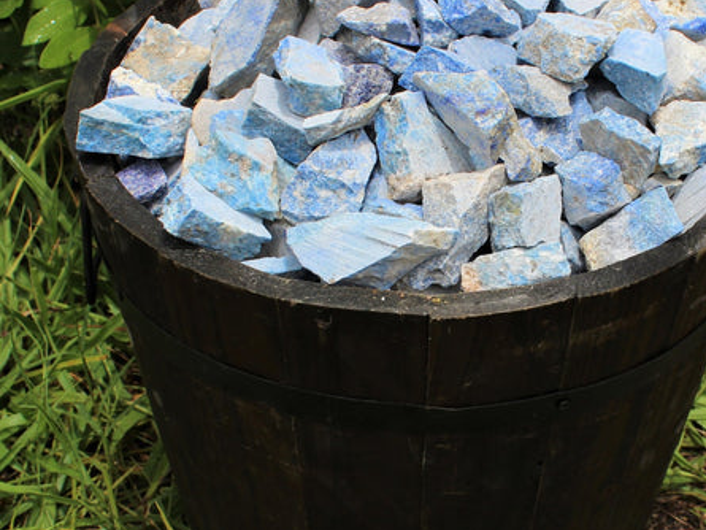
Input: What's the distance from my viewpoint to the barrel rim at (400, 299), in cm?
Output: around 76.1 centimeters
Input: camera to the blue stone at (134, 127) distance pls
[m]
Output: around 0.840 meters
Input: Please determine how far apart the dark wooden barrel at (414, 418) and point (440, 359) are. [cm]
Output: around 4.6 centimeters
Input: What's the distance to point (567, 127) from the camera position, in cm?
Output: around 88.1 centimeters
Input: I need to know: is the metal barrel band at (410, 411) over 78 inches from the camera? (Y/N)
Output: N
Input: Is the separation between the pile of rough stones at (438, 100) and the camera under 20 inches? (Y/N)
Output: N
